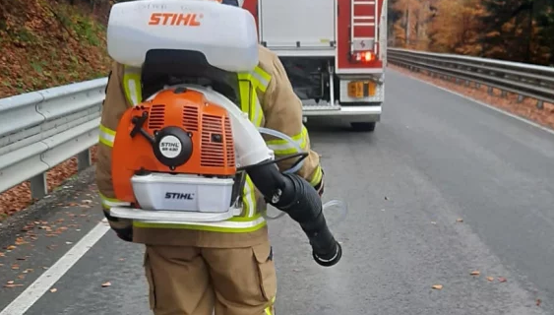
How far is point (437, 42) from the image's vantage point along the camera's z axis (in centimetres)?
3788

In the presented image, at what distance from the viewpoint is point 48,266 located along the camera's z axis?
5086 mm

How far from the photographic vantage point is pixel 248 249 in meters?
2.45

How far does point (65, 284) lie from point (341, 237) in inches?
88.6

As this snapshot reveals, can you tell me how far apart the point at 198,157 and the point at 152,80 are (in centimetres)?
33

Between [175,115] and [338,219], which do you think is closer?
[175,115]

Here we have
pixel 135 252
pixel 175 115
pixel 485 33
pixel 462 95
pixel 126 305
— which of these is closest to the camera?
pixel 175 115

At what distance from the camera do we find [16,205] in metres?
6.81

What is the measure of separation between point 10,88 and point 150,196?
1055 centimetres

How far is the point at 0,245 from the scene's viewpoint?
17.9ft

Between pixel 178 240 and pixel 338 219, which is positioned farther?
pixel 338 219

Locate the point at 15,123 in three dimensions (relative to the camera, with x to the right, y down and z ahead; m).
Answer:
(-2.12, -0.28, 5.91)

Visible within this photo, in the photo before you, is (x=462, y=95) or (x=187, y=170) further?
(x=462, y=95)

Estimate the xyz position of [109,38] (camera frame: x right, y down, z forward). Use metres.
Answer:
(-0.53, -0.38, 2.29)

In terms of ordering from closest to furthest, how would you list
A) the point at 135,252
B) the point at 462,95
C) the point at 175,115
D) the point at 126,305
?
1. the point at 175,115
2. the point at 126,305
3. the point at 135,252
4. the point at 462,95

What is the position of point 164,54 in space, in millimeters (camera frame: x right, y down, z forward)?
(-353, -325, 2256)

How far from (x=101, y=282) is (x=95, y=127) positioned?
131 inches

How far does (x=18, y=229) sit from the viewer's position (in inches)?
231

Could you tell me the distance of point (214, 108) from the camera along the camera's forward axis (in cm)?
224

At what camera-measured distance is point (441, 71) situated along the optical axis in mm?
24932

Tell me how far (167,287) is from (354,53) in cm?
883

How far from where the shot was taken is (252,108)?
2415 millimetres

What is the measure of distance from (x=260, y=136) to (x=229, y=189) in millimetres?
204
